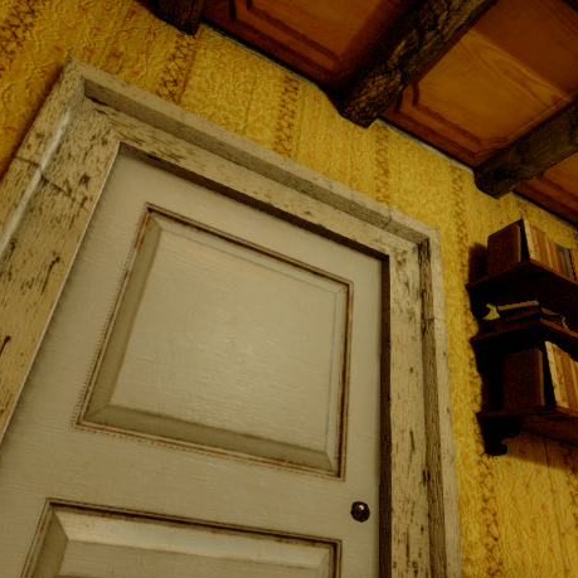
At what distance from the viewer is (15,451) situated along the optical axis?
2.84 ft

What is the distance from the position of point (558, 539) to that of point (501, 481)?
0.31 m

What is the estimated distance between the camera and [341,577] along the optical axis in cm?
116

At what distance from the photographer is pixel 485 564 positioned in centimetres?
136

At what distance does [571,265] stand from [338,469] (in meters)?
1.35

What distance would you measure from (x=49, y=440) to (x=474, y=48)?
200 cm

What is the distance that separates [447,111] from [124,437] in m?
1.91

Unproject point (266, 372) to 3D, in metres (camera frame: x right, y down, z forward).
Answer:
(-0.08, 0.26, 1.27)

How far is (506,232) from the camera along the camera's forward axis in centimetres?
180

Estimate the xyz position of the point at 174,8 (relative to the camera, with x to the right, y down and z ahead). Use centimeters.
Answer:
(-43, -105, 148)

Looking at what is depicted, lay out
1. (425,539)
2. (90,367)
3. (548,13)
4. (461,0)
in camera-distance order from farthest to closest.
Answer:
1. (548,13)
2. (461,0)
3. (425,539)
4. (90,367)

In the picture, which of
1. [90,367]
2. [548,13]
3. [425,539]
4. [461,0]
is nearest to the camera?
[90,367]

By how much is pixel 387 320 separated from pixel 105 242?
1.03m

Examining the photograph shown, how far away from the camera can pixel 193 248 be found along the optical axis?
1.29 meters

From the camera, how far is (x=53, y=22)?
1.27m

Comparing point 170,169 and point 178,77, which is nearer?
point 170,169

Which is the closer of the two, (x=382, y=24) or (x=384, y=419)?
(x=384, y=419)

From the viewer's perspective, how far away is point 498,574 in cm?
137

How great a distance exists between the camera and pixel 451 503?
131cm

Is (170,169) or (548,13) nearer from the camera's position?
(170,169)

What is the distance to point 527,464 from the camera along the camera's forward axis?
64.1 inches

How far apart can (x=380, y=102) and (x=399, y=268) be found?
2.38ft

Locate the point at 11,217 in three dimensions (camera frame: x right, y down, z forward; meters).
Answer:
(-0.70, -0.18, 0.94)
